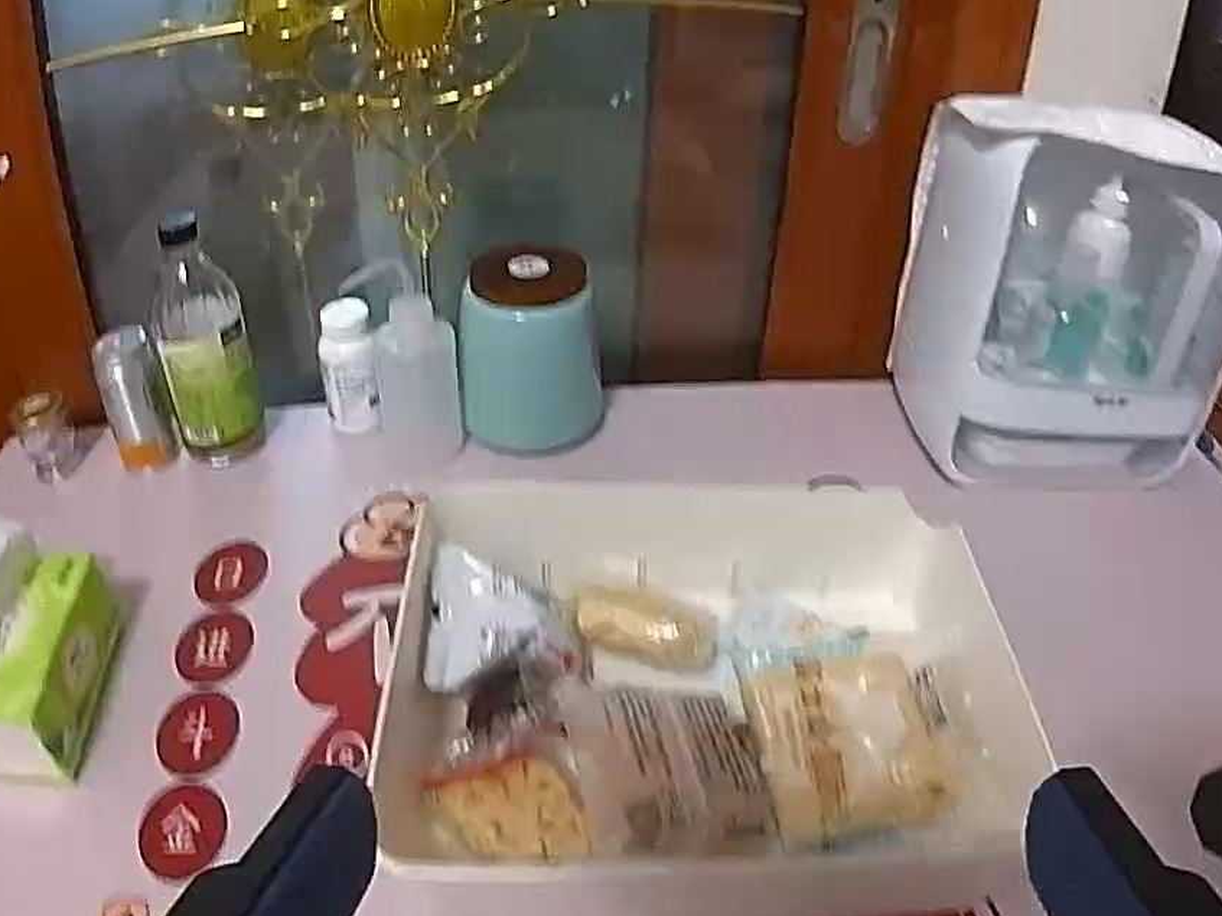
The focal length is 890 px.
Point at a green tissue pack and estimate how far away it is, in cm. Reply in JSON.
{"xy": [26, 664], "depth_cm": 39.5}
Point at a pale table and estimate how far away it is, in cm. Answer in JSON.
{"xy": [1202, 599], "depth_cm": 61.4}
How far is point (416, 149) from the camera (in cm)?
61.6
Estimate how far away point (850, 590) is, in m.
0.578
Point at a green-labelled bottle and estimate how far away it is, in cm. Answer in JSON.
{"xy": [205, 341], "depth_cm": 56.7}
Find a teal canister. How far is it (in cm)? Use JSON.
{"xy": [533, 357], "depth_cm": 61.9}
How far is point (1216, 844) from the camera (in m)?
0.133
